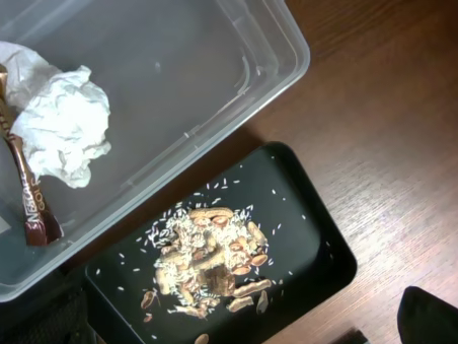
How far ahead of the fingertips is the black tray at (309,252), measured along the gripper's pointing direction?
Around 25.6 cm

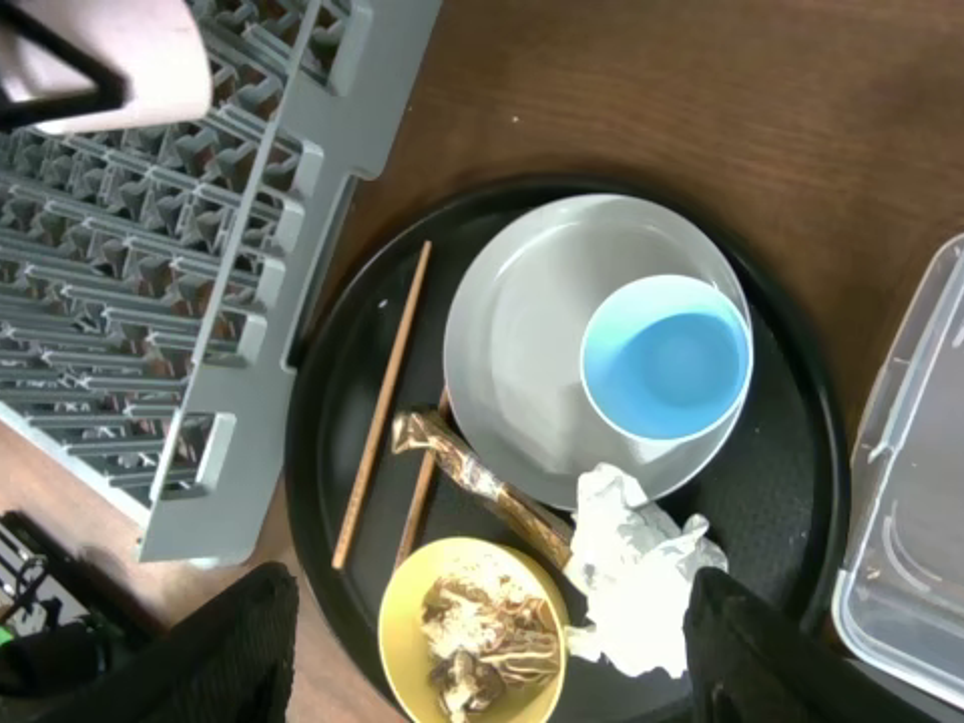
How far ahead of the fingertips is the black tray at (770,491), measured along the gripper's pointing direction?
Around 22.1 cm

